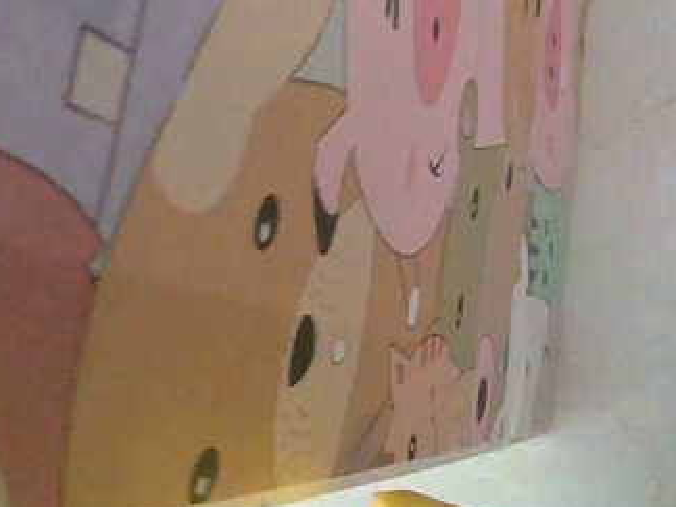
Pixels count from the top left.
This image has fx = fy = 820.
* **shallower of pixel column 437, row 86 and pixel column 604, row 443:** Pixel column 437, row 86.
* **depth to pixel column 522, row 7:** 18 cm.
* **pixel column 618, row 88 z distance from camera:** 25 cm.
* **pixel column 662, row 309 camera depth:** 24 cm.
